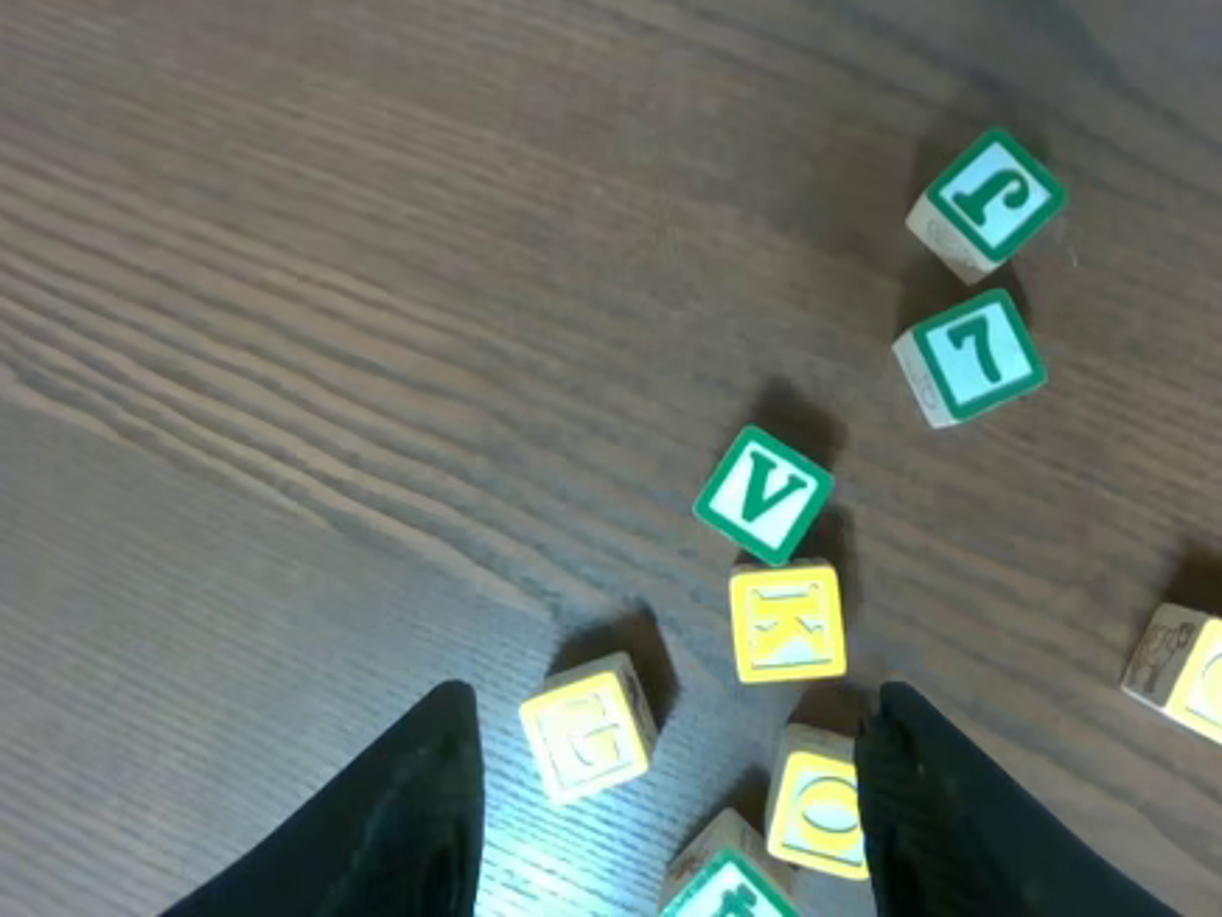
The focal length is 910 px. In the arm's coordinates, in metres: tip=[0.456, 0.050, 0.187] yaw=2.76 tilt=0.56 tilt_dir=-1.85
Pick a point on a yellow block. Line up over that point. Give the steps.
Yellow block: pixel (783, 598)
Going straight down, the gripper lands at: (696, 582)
Offset right in the picture ≈ 0.025 m
Offset up in the picture ≈ -0.001 m
Picture right, in the arm's axes = (cos(yaw), sin(yaw)) = (cos(2.76), sin(2.76)) = (-0.928, 0.372)
Picture up, in the arm's axes = (-sin(yaw), cos(yaw)) = (-0.372, -0.928)
Move = offset right × picture right + offset up × picture up = 0.025 × (-0.928, 0.372) + (-0.001) × (-0.372, -0.928) = (-0.023, 0.010) m
Target = tip + move = (0.456, 0.050) + (-0.023, 0.010) = (0.433, 0.060) m
Length of the move = √((-0.023)² + 0.010²) = 0.025 m
Lined up before moving (within 0.02 m)? 0.025 ≥ 0.02, so no
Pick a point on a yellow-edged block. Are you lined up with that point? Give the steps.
Yellow-edged block: pixel (589, 724)
Going straight down, the gripper lands at: (696, 582)
Offset right in the picture ≈ -0.029 m
Offset up in the picture ≈ -0.038 m
Picture right, in the arm's axes = (cos(yaw), sin(yaw)) = (cos(2.76), sin(2.76)) = (-0.928, 0.372)
Picture up, in the arm's axes = (-sin(yaw), cos(yaw)) = (-0.372, -0.928)
Move = offset right × picture right + offset up × picture up = -0.029 × (-0.928, 0.372) + (-0.038) × (-0.372, -0.928) = (0.041, 0.024) m
Target = tip + move = (0.456, 0.050) + (0.041, 0.024) = (0.497, 0.074) m
Length of the move = √(0.041² + 0.024²) = 0.048 m
Lined up (within 0.02 m)? 0.048 ≥ 0.02, so no
